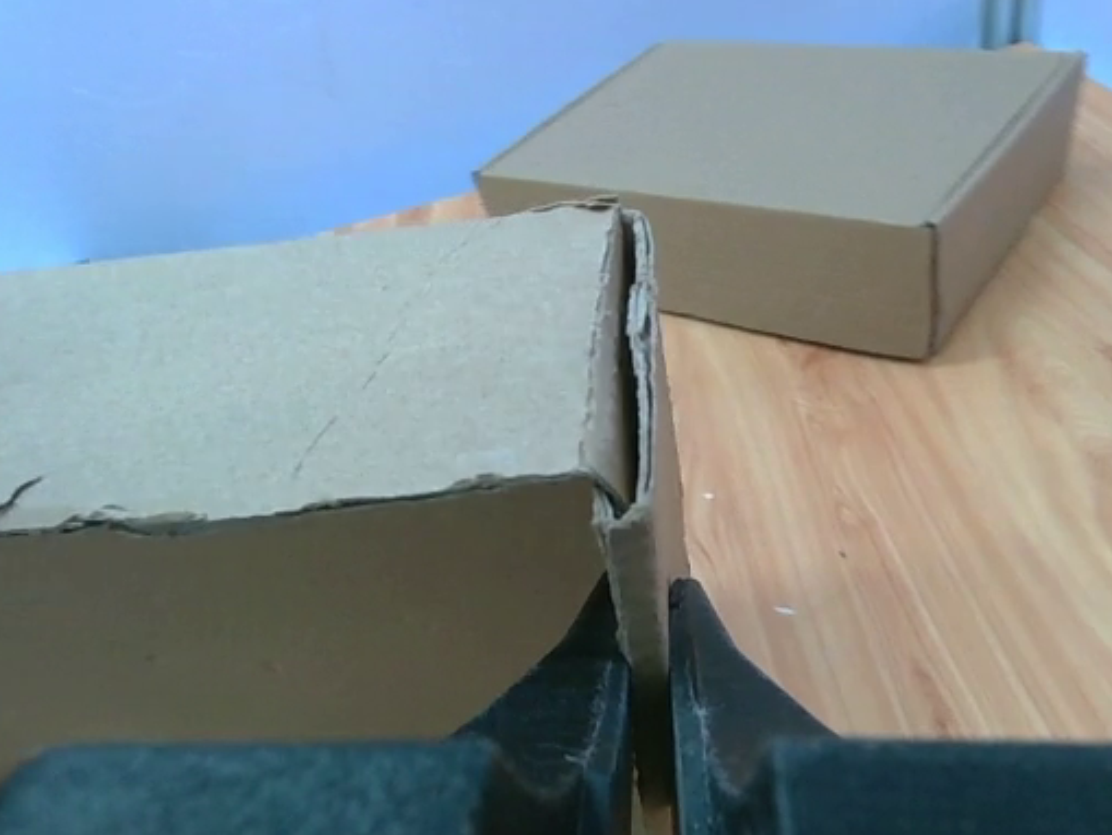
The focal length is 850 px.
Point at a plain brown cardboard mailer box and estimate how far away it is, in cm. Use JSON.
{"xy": [833, 195], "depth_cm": 35.9}
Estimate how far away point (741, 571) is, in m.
0.31
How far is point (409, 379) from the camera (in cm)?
10.1
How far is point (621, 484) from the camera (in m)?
0.09
